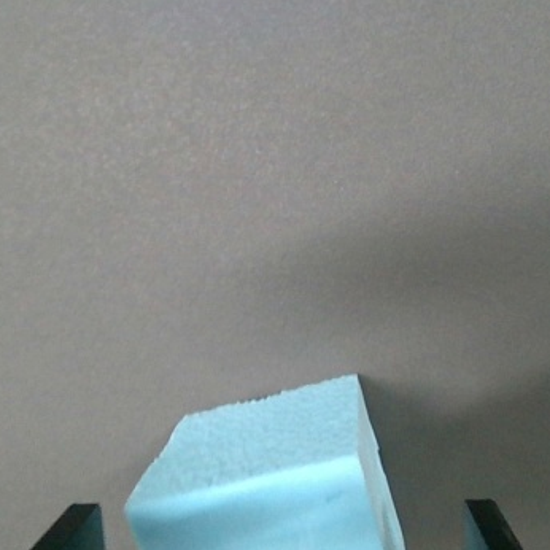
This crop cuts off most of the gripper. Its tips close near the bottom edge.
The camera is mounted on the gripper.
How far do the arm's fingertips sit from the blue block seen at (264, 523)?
Approx. 0.036 m.
